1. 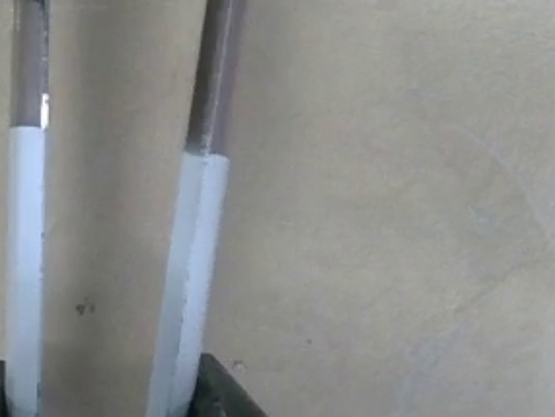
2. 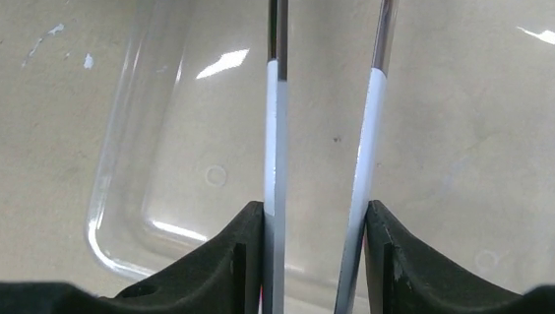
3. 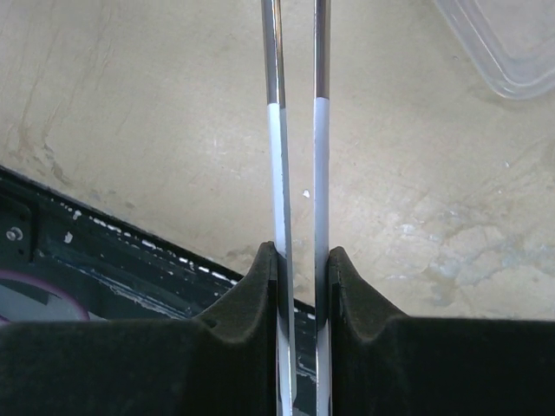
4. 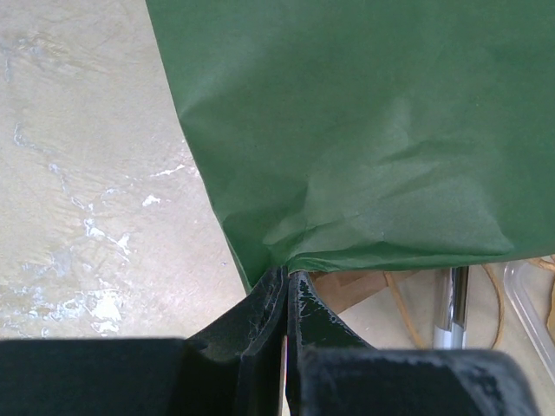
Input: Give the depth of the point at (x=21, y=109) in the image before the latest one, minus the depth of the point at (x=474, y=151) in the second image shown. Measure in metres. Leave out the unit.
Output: 0.142
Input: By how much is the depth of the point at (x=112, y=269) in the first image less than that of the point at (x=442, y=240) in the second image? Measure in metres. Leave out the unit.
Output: 0.052
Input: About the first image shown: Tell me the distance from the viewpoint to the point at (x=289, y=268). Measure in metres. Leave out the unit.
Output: 0.162
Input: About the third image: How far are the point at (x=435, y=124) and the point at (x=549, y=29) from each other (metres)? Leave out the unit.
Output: 0.084
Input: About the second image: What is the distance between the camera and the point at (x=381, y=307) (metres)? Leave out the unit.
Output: 0.101
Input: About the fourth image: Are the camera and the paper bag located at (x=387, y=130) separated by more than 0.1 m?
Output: Yes
